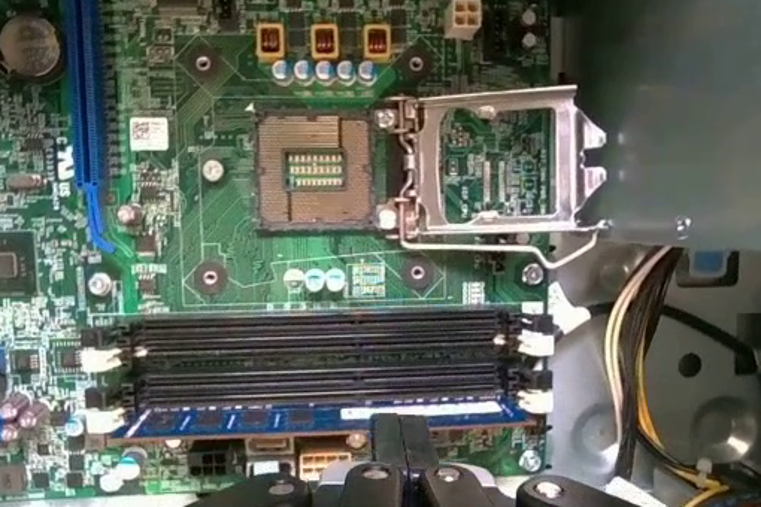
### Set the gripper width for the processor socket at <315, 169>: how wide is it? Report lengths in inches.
About 1.6 inches.

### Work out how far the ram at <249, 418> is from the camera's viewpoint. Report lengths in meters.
About 0.201 meters.

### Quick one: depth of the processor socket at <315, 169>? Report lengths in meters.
About 0.211 meters.

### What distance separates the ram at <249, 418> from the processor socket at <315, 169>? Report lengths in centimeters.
About 9.0 centimeters.

